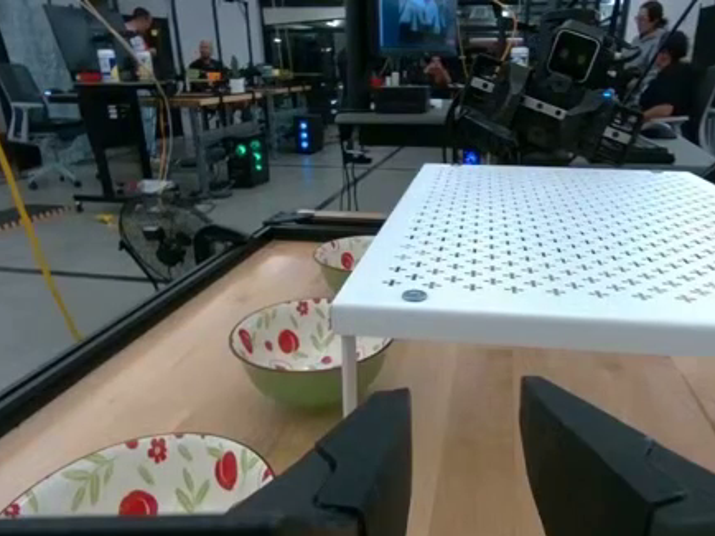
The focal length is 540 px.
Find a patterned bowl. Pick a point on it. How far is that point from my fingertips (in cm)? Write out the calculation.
Where the fingertips would meet: at (460, 395), depth ~ 11.0 cm
Patterned bowl: at (185, 472), depth ~ 28.0 cm
Forward = object depth - fingertip depth = 28.0 - 11.0 = 17.0 cm
Right of the fingertips ~ -12.9 cm
Down from the fingertips ~ 7.0 cm
Straight-line distance = sqrt(forward**2 + right**2 + down**2) = sqrt(17.0**2 + (-12.9)**2 + 7.0**2) = 22.5 cm
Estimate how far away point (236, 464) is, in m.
0.275
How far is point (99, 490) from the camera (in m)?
0.265
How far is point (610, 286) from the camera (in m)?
0.216
